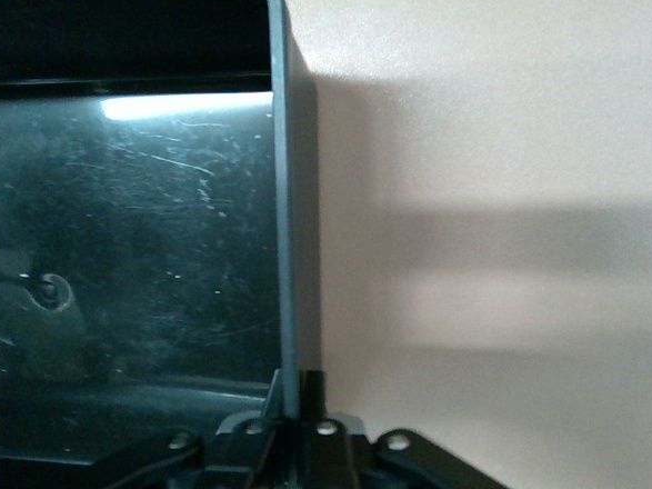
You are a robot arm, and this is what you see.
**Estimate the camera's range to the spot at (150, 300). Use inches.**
9.0 in

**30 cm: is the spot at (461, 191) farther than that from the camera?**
no

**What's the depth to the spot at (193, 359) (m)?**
0.230 m

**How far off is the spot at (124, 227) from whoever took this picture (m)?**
0.223 m

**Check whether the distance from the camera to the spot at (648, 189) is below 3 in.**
no

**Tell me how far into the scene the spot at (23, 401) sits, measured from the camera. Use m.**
0.247 m

